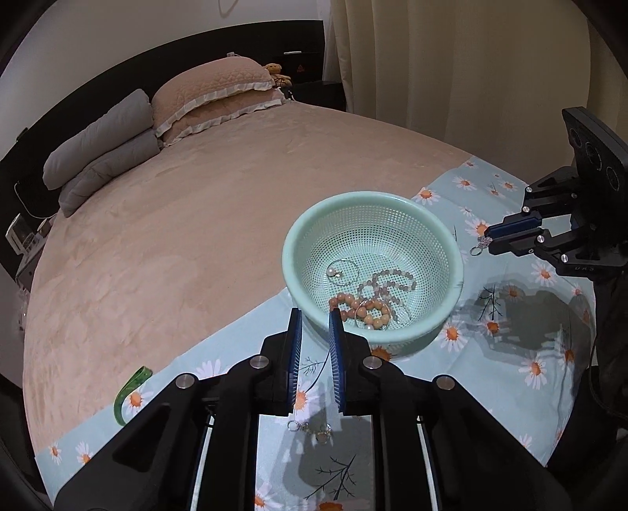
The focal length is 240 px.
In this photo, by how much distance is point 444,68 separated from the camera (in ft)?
2.600

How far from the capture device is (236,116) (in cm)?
102.7

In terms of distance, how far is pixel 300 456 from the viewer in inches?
7.20

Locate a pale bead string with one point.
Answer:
[387, 277]

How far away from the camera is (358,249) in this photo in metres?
0.358

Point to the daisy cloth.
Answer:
[522, 346]

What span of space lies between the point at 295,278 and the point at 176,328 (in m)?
0.191

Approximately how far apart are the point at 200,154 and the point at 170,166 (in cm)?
11.8

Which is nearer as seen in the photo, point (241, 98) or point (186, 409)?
point (186, 409)

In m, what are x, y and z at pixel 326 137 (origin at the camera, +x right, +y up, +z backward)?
(0.040, 0.363, -0.679)

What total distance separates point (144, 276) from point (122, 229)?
0.242 m

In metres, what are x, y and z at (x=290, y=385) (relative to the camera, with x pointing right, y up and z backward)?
(-0.008, -0.044, -0.074)

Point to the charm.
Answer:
(479, 247)

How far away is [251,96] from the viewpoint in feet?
3.303

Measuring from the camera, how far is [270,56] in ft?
3.997

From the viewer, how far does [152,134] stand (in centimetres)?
83.2

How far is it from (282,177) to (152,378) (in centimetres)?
46.8

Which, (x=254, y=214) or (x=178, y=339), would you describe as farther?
(x=254, y=214)

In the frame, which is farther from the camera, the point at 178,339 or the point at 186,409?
the point at 178,339

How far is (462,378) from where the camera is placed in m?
0.221
